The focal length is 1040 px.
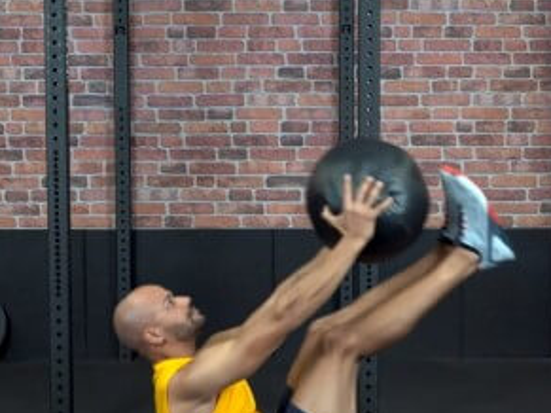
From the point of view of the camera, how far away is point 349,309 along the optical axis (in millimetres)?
3200

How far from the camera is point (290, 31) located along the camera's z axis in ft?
19.4

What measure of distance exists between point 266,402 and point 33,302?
1733 mm

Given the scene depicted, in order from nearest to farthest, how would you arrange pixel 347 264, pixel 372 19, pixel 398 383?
1. pixel 347 264
2. pixel 372 19
3. pixel 398 383

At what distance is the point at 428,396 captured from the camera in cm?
509

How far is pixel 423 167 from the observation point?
5.88m

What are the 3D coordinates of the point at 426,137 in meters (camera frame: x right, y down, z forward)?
(0.86, -0.39, 5.93)

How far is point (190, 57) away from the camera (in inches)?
234

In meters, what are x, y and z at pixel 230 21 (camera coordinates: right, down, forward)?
(-0.25, -1.04, 5.92)

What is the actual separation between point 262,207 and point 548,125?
1.69 metres

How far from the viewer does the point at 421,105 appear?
5.92 meters

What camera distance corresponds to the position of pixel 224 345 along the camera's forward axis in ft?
9.75

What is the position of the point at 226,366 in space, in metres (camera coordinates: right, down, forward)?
(-0.14, 0.45, 2.94)

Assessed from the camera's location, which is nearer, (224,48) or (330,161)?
(330,161)

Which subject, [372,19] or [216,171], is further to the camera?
[216,171]

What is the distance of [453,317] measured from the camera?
19.5 feet

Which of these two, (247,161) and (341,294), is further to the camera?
(247,161)

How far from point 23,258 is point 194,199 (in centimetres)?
105

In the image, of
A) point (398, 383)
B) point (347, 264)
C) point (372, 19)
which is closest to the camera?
point (347, 264)

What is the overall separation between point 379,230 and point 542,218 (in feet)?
10.7

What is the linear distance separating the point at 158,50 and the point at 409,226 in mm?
3331

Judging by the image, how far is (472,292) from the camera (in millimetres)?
5916

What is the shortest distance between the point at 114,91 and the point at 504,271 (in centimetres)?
243
